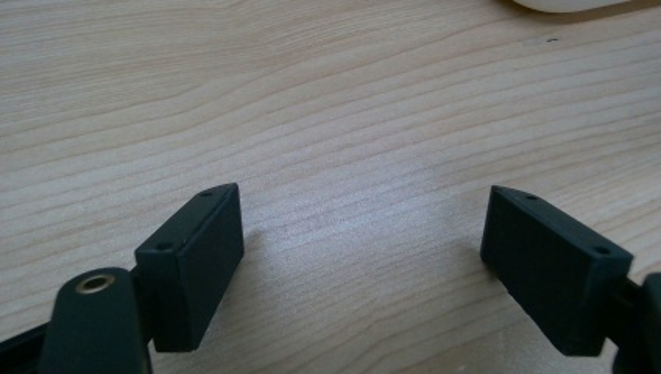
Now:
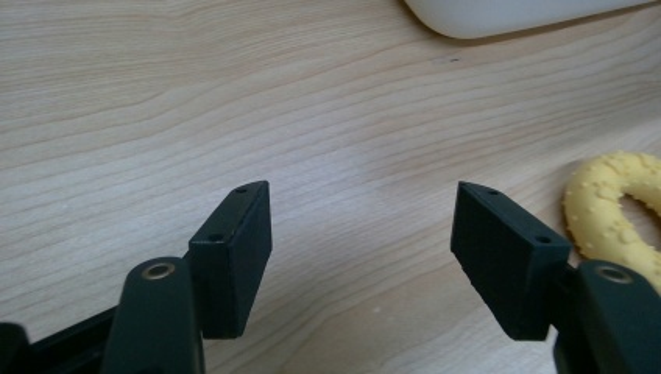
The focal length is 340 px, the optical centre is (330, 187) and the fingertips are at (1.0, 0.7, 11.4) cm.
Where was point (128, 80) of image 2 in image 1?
[165, 73]
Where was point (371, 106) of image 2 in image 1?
[446, 96]
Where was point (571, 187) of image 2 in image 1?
out of view
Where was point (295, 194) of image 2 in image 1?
[347, 201]
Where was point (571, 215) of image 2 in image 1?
out of view
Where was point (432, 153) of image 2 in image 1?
[530, 152]
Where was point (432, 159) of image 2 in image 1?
[531, 160]
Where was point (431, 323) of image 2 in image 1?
out of view
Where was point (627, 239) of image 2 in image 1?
out of view
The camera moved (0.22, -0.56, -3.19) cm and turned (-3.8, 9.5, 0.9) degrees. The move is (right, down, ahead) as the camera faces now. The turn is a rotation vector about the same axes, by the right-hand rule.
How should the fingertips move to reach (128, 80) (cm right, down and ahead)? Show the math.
In image 1: (165, 73)
Lens distortion: small
With the camera's turn undone = (165, 73) rotated by (3.8, -9.5, -0.9) degrees = (80, 37)
Disparity in x = 80 - 128 = -48 px
Pixels from centre = 80 - 330 = -250 px
Depth = (focal length * move right - pixels from centre * move ahead) / disparity = (340 * 0.22 - (-250) * (-3.19)) / (-48) = (74.8 - 797.5) / (-48) = -722.7 / (-48) = 15.1 cm
Right of the camera = (x - centre x) * depth / focal length = (128 - 330) * 15.1 / 340 = -9.0 cm
Down from the camera = (y - centre y) * depth / focal length = (80 - 187) * 15.1 / 340 = -4.8 cm
From the fingertips = (right, down, depth) - fingertips = (-9.0, -4.8, 15.1) - (1.0, 0.7, 11.4) = (-10.0, -5.5, 3.7) cm
Between the fingers? no
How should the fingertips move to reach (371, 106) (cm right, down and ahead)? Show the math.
In image 1: (446, 96)
Lens distortion: small
With the camera's turn undone = (446, 96) rotated by (3.8, -9.5, -0.9) degrees = (386, 74)
Disparity in y = 74 - 106 = -32 px
Pixels from centre = 74 - 187 = -113 px
Depth = (focal length * move down - pixels from centre * move ahead) / disparity = (340 * (-0.56) - (-113) * (-3.19)) / (-32) = (-190.4 - 360.47) / (-32) = -550.87 / (-32) = 17.2 cm
Right of the camera = (x - centre x) * depth / focal length = (371 - 330) * 17.2 / 340 = 2.1 cm
Down from the camera = (y - centre y) * depth / focal length = (106 - 187) * 17.2 / 340 = -4.1 cm
From the fingertips = (right, down, depth) - fingertips = (2.1, -4.1, 17.2) - (1.0, 0.7, 11.4) = (1.1, -4.8, 5.8) cm
Between the fingers? no
